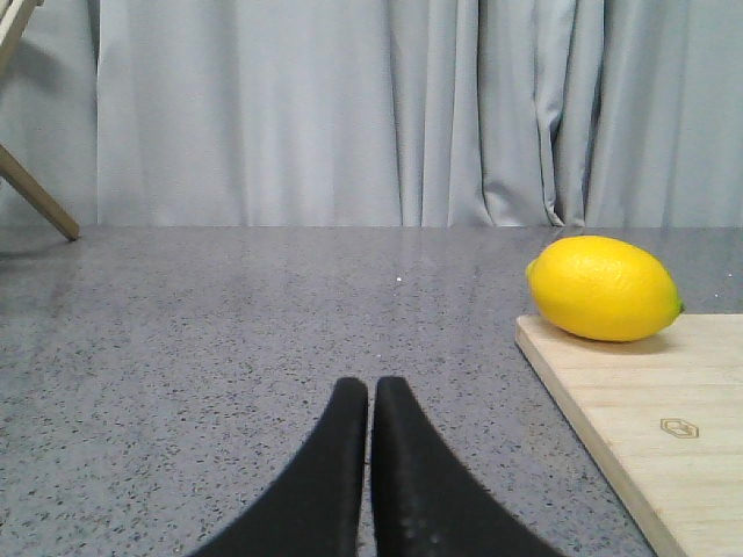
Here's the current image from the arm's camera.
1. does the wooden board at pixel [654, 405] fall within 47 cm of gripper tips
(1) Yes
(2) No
(1) Yes
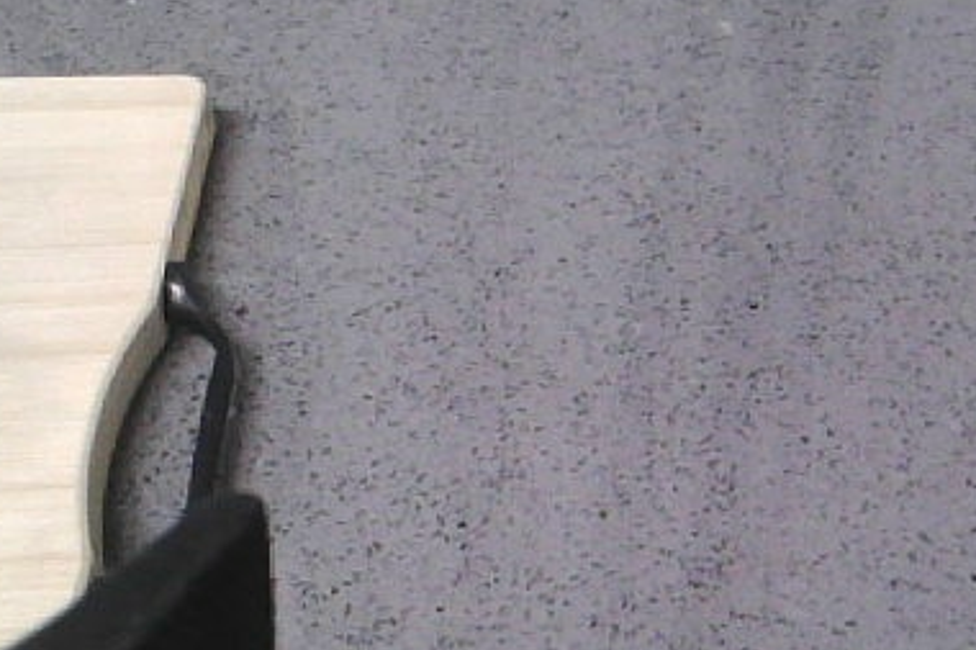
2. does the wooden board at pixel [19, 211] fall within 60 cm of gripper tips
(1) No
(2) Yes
(2) Yes
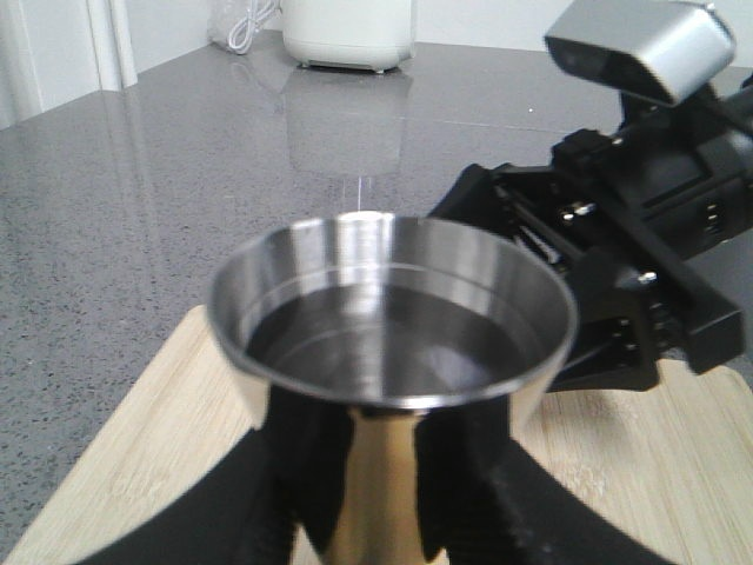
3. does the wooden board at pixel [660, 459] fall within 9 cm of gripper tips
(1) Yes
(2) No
(2) No
